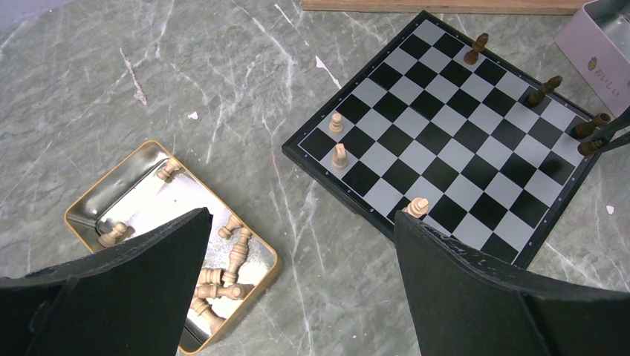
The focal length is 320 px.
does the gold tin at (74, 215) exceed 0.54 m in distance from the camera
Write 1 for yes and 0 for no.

0

